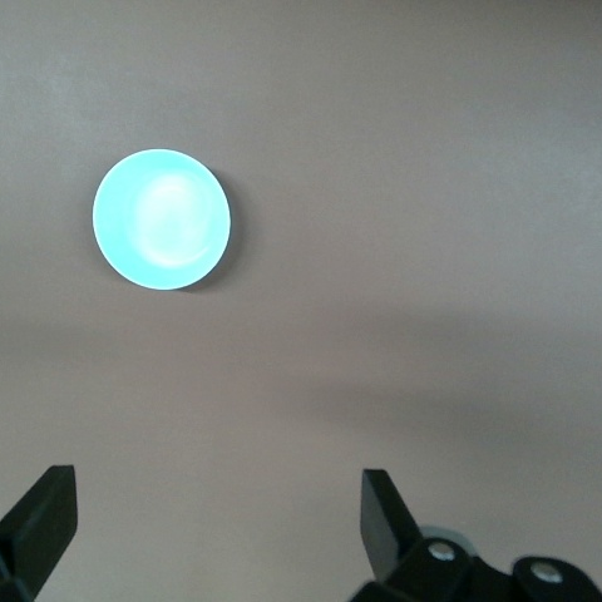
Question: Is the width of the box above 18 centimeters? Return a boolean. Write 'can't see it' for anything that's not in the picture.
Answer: can't see it

Question: If I'm looking through this camera, how far away is the blue bowl? Round it. Write 'can't see it' for anything that's not in the picture.
Answer: Somewhere near 45 centimeters.

